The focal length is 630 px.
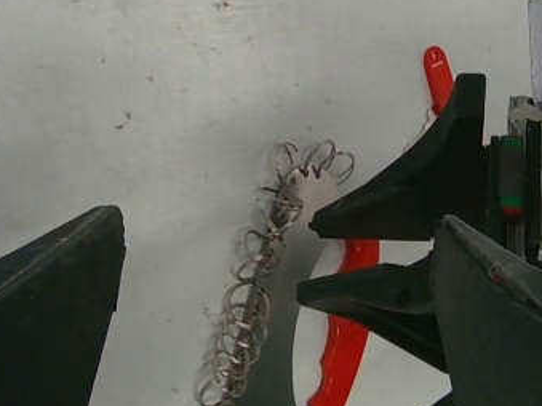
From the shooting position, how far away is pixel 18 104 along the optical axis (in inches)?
9.69

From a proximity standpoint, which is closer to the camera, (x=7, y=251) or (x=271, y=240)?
(x=7, y=251)

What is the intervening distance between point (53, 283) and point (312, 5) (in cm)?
26.1

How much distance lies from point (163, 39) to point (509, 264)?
0.213 meters

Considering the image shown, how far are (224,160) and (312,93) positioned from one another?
68 mm

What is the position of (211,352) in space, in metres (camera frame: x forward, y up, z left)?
(0.309, -0.071, 0.028)

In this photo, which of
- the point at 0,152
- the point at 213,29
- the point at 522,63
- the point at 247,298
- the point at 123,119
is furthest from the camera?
the point at 522,63

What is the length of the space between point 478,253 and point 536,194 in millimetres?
94

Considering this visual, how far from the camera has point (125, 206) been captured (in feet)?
0.909

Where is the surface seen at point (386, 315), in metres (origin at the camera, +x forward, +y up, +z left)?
(0.263, -0.046, -0.048)

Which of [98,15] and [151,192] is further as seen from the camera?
[151,192]

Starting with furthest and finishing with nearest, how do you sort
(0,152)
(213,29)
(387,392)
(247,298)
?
(387,392), (247,298), (213,29), (0,152)

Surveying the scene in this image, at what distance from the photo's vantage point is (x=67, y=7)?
25.5cm

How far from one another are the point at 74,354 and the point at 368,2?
11.61 inches

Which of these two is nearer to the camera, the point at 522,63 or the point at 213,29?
the point at 213,29

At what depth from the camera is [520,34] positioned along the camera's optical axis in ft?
1.522

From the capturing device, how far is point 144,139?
280mm

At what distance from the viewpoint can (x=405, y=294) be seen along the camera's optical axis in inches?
9.62

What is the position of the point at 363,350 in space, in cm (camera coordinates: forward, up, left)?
(36.4, -8.4, -5.3)

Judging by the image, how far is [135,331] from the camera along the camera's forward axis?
0.933 feet

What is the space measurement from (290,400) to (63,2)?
22.6 cm

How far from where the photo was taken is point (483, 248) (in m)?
0.116

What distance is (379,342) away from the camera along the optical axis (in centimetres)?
38.2
